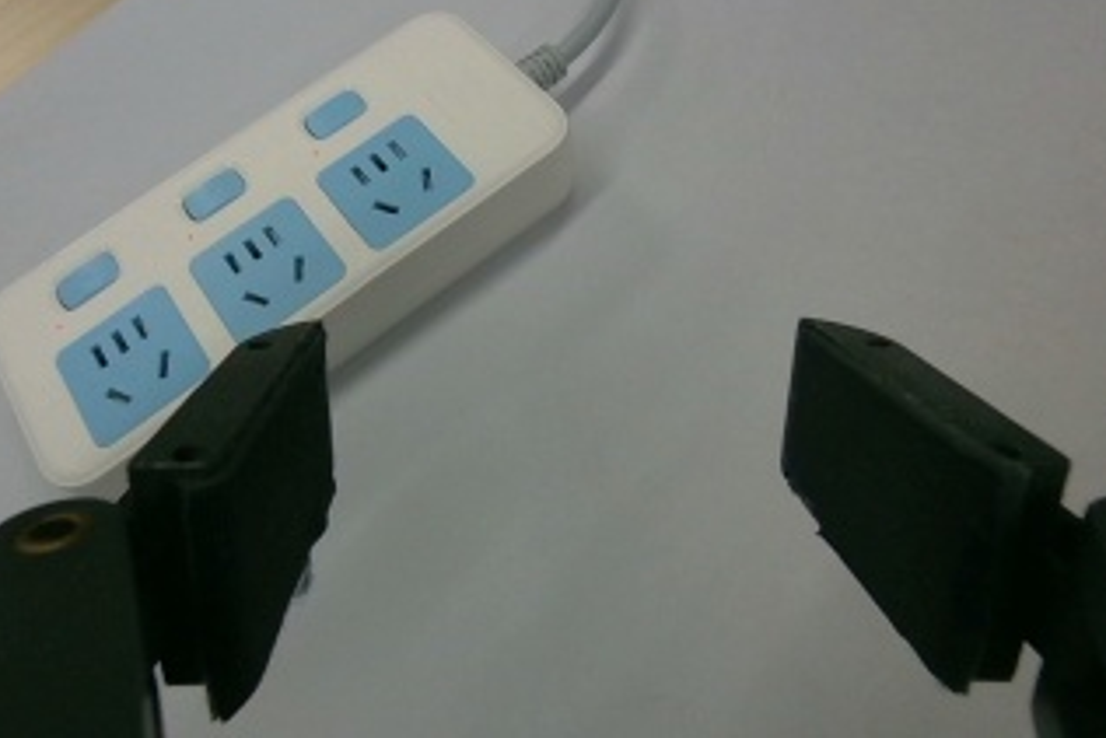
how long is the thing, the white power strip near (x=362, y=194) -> approx. 16.4 cm
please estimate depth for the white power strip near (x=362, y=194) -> approx. 21.0 cm
